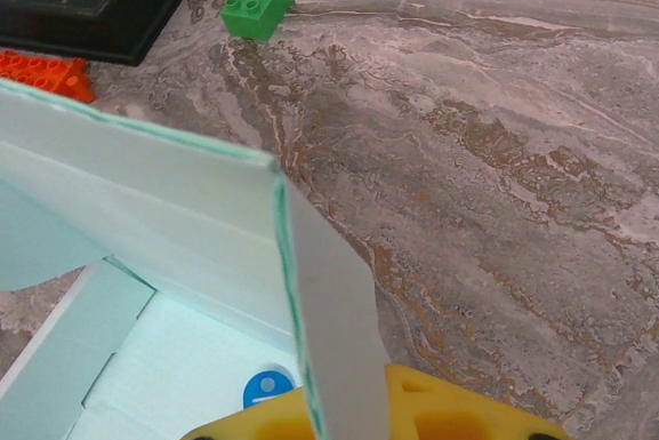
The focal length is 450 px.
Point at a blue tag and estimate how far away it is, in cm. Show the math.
Position in the image: (270, 384)
Edges: (243, 394), (286, 377)
Span in pixels = sqrt((286 - 243)**2 + (394 - 377)**2) = 46 px
True span ~ 2.1 cm
Distance = focal length * true span / span in pixels = 450 * 2.1 / 46 = 20.5 cm
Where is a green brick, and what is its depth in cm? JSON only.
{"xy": [259, 1], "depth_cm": 30.5}
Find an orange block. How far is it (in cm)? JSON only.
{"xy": [59, 77], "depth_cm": 29.7}
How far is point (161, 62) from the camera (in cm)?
31.9
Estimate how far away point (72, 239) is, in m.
0.172
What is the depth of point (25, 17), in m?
0.309
